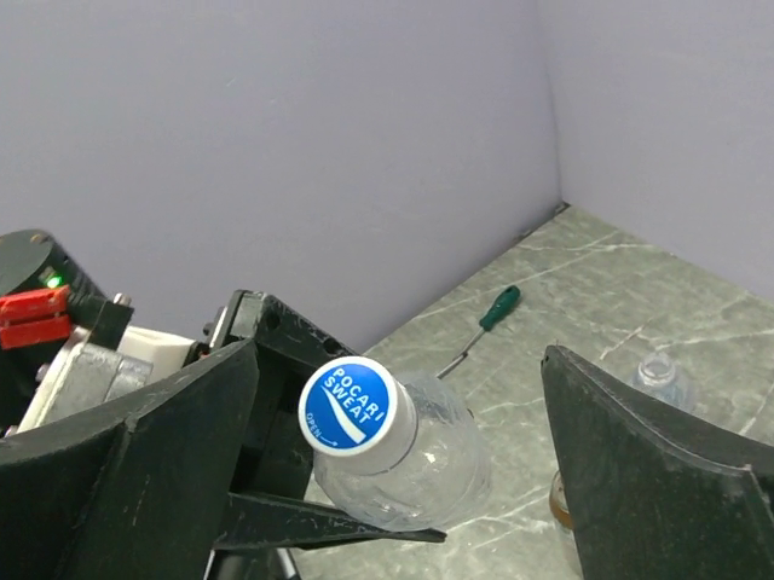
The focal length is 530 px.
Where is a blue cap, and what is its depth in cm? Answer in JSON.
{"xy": [348, 398], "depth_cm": 15.0}
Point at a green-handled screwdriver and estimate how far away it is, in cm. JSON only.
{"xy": [504, 302], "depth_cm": 83.1}
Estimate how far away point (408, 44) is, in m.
0.702
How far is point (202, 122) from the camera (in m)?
0.613
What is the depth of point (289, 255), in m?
0.751
